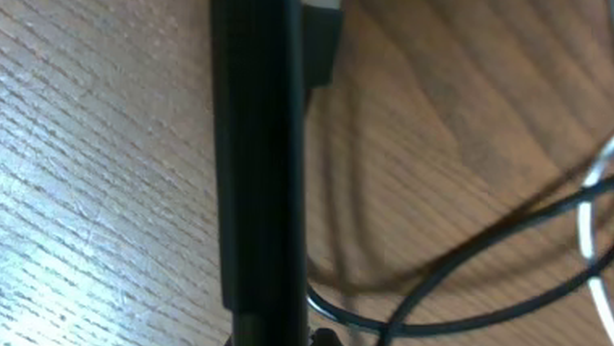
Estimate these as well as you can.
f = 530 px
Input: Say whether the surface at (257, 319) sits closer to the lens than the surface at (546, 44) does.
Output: Yes.
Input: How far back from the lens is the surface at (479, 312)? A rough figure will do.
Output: ~190 millimetres.
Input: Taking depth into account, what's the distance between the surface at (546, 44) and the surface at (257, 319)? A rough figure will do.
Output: ~137 millimetres.
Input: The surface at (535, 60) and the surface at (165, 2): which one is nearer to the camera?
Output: The surface at (165, 2).
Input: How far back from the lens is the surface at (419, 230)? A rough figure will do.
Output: ~174 millimetres.
